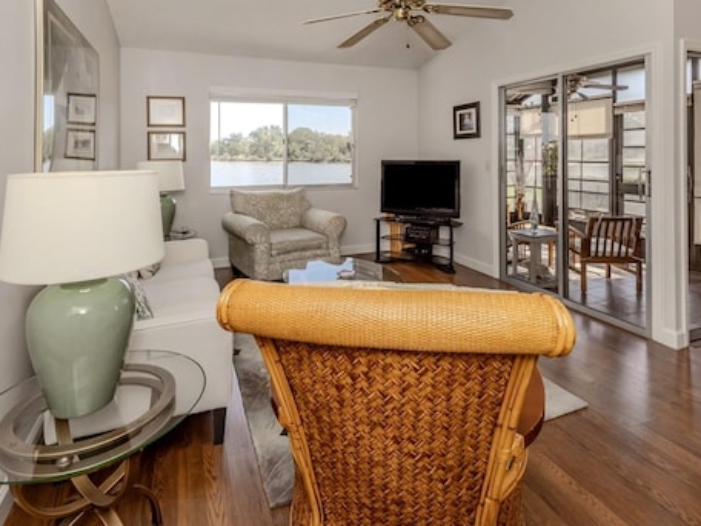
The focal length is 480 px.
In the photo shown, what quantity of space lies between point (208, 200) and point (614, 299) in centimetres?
418

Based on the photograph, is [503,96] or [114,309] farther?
[503,96]

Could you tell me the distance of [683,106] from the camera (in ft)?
9.35

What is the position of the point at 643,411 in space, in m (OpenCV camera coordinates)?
(1.40, 0.70, 2.30)

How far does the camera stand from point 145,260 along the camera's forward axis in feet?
4.57

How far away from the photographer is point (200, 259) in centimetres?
376

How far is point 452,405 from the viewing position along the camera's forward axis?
2.97ft

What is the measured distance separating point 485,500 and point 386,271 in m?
2.55

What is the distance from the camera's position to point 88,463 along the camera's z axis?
4.05 feet

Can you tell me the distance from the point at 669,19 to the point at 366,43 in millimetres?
3151

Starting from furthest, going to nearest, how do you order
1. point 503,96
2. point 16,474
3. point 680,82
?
point 503,96
point 680,82
point 16,474

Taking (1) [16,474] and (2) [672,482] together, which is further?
(2) [672,482]

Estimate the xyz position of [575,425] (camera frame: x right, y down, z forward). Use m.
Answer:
(1.03, 0.73, 2.21)

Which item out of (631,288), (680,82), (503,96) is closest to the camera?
(680,82)

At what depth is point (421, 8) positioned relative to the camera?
8.32 feet

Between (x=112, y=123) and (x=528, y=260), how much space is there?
401cm

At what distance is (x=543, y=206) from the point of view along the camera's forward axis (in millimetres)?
4119

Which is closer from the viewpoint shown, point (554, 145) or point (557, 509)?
point (557, 509)

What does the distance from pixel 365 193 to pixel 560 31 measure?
10.0 ft

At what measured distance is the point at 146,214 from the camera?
1380mm

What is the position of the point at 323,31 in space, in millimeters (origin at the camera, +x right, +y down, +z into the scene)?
(-267, -2365, 4813)

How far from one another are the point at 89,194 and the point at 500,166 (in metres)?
4.07

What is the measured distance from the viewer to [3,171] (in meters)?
1.78
